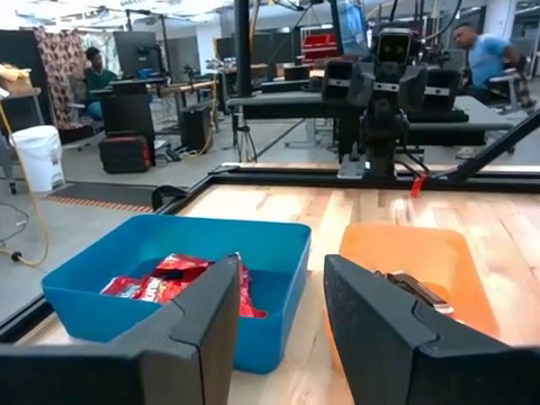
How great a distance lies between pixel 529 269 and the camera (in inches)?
17.77

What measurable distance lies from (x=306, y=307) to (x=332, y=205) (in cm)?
30.4

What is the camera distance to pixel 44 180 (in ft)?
12.529

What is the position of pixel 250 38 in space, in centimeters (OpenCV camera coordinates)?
(-6.4, -52.0, 115.8)

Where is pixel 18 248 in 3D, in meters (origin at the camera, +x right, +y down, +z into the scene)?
(-1.875, 0.339, 2.591)

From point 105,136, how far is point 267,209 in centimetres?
443.6

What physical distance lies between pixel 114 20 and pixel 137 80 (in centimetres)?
118.1

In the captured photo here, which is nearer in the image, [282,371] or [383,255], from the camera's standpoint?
[282,371]

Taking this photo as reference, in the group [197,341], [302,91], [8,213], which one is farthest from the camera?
[8,213]

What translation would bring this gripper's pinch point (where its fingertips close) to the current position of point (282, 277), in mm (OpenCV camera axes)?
(12, 74, 351)

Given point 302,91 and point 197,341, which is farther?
point 302,91

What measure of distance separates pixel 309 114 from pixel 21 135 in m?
3.681

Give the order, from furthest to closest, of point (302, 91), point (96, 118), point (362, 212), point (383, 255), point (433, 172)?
point (96, 118)
point (302, 91)
point (433, 172)
point (362, 212)
point (383, 255)

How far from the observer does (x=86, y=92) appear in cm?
456.0

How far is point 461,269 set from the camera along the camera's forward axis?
0.390 meters

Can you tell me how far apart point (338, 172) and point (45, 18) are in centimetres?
534.7

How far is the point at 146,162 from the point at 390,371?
14.867 ft

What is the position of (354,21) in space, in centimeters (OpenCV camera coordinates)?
(24.6, -52.6, 107.6)

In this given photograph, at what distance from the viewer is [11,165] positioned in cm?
384.4

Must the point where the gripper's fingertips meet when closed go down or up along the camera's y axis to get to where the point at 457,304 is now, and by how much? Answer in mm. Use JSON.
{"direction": "down", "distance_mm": 87}

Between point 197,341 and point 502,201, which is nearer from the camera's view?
point 197,341

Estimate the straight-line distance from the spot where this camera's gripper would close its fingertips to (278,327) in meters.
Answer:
0.207

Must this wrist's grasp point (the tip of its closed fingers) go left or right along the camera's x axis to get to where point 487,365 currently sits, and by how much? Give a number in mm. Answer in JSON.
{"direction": "right", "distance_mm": 22}

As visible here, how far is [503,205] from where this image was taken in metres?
0.636

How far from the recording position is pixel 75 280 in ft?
1.315

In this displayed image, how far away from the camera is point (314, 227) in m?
0.596

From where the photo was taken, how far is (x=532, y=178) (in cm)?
70.3
